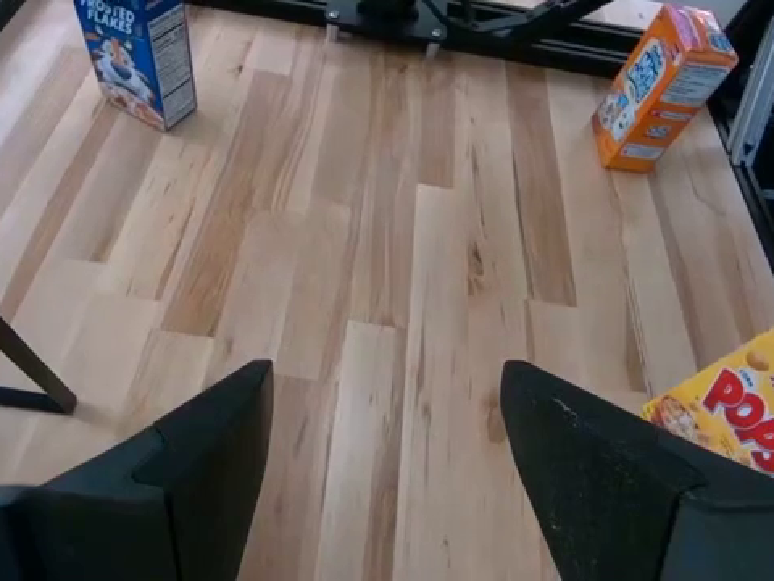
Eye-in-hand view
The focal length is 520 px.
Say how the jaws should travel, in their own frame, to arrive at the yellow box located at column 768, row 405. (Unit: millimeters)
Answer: Right: 214 millimeters, then down: 94 millimeters, then forward: 143 millimeters.
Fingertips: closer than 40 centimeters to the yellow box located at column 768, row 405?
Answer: Yep.
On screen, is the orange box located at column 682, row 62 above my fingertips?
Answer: Yep.
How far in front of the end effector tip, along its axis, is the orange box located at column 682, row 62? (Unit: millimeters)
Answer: 339 millimeters.
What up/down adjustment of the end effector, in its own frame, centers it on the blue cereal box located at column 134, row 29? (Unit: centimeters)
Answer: Up: 10.8 centimeters.
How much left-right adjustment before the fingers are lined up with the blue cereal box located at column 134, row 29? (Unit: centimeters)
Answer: Left: 16.5 centimeters.
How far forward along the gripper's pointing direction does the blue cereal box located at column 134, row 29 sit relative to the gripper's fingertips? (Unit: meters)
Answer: 0.322 meters.
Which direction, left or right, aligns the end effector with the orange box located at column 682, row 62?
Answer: Right.
